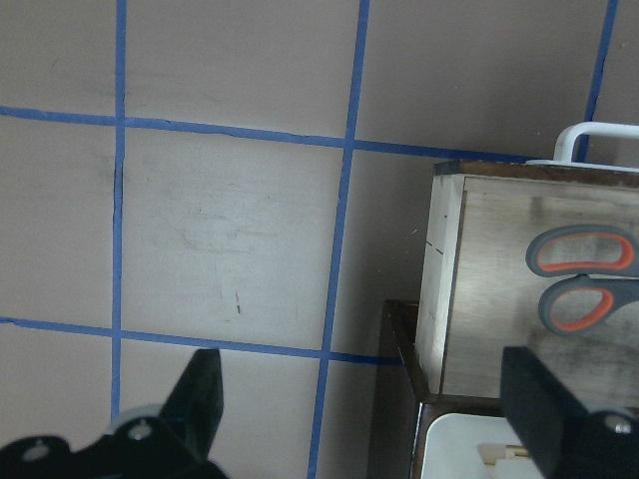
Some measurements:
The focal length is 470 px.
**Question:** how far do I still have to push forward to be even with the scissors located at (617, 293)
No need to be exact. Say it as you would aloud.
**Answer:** nine inches

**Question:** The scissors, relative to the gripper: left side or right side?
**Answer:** right

